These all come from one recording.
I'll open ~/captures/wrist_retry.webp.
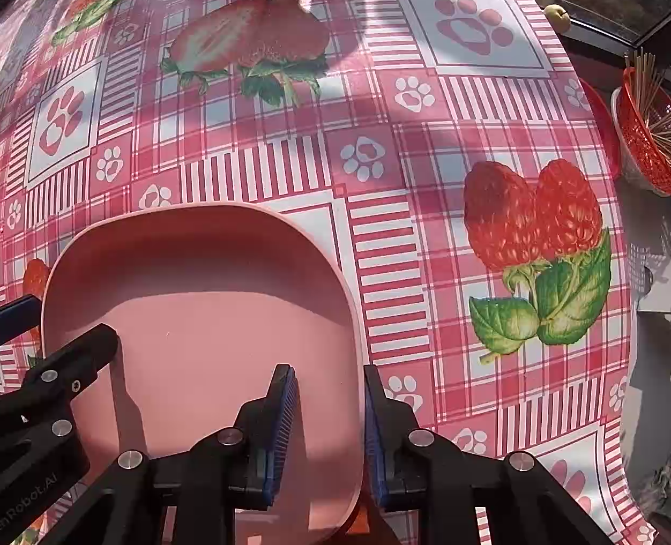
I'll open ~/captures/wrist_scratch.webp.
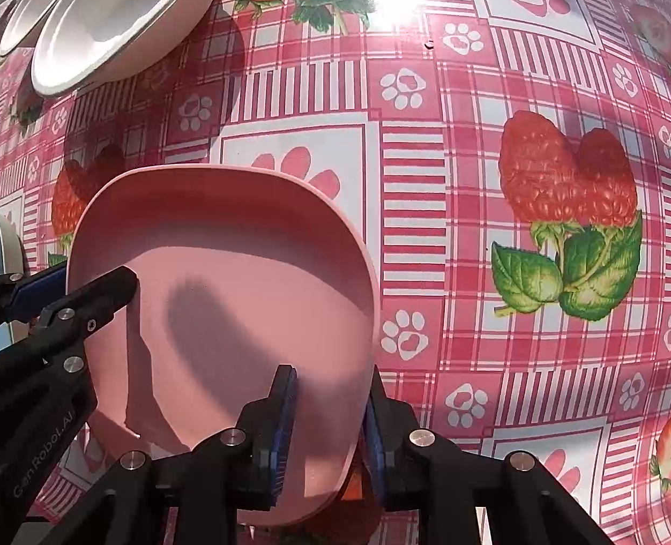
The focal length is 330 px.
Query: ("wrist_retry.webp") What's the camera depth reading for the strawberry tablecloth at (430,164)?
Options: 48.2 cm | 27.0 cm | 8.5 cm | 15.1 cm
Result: 15.1 cm
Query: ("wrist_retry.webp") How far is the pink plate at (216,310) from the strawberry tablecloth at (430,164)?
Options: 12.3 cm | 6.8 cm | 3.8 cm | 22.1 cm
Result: 12.3 cm
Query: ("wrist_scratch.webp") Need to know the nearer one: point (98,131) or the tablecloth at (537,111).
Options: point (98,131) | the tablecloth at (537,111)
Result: the tablecloth at (537,111)
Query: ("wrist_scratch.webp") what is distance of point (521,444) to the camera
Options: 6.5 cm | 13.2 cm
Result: 13.2 cm
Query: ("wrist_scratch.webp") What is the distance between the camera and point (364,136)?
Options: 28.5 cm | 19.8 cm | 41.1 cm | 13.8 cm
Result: 13.8 cm
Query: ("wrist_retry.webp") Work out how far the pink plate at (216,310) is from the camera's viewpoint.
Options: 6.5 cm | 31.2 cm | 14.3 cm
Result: 14.3 cm
